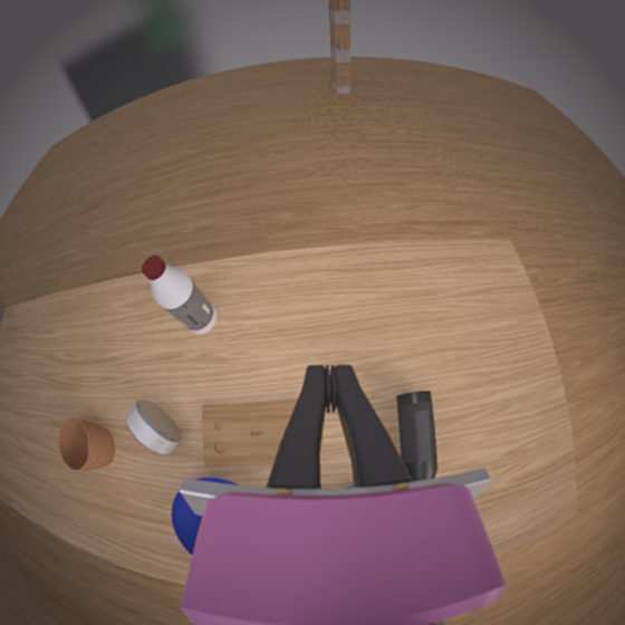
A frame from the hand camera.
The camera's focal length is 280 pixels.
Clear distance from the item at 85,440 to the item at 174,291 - 24 cm
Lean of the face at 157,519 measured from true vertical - 90 degrees
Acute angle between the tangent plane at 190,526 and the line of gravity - 28 degrees
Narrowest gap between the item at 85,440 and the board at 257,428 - 18 cm
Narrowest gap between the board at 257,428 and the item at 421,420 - 12 cm
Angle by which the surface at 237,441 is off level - 0 degrees
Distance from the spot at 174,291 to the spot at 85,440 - 35 cm
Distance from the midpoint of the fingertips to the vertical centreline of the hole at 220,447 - 16 cm
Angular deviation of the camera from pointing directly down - 25 degrees
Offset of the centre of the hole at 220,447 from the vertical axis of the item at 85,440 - 25 cm
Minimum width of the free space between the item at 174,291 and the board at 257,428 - 12 cm
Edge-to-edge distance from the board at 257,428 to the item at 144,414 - 3 cm
